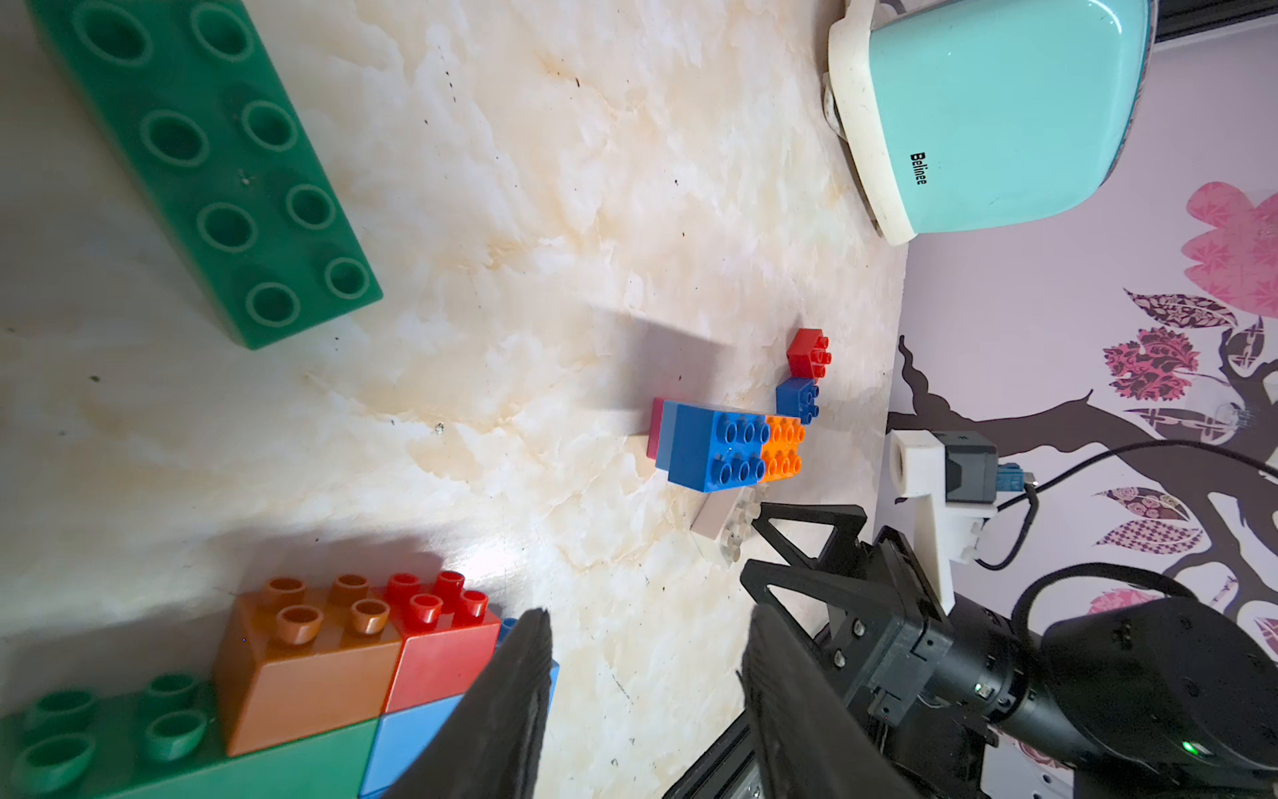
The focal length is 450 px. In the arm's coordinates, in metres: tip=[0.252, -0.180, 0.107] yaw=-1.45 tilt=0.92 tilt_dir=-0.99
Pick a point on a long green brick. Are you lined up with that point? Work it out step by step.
Long green brick: at (207, 160)
Going straight down, the gripper lands at: (438, 519)
Gap right in the picture ≈ -0.053 m
Gap up in the picture ≈ 0.093 m
Picture right, in the arm's axes = (cos(yaw), sin(yaw)) = (cos(-1.45), sin(-1.45)) = (0.121, -0.993)
Picture up, in the arm's axes = (-sin(yaw), cos(yaw)) = (0.993, 0.121)
Move = gap right × picture right + gap up × picture up = -0.053 × (0.121, -0.993) + 0.093 × (0.993, 0.121) = (0.086, 0.064) m
Target = tip + move = (0.252, -0.180) + (0.086, 0.064) = (0.338, -0.116) m
Distance to move = √(0.086² + 0.064²) = 0.107 m
Lined up (within 0.02 m)? 0.107 ≥ 0.02, so no
